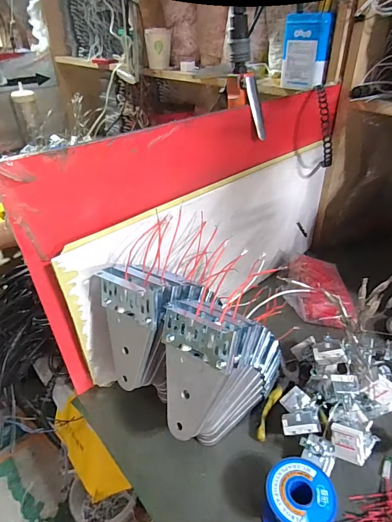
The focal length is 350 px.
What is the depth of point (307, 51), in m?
0.596
